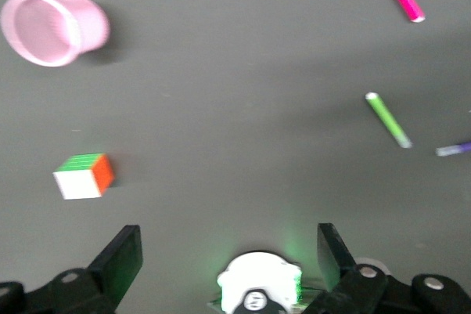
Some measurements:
> How far is it, along the gripper's heading, from the fingertips to the marker located at (373, 98)?
A. 72.2 centimetres B. 36.1 centimetres
B
> State the distance between the gripper fingertips and the cup located at (49, 30).
A. 77.7 centimetres B. 45.0 centimetres C. 26.0 centimetres
B
> To get the marker located at (373, 98) straight ahead of the gripper, up or down in its camera view?
A. up B. down
A
> How much do the fingers need to go left or right to get in line with the marker located at (373, 98)?
A. right 22.1 centimetres B. left 22.1 centimetres
A
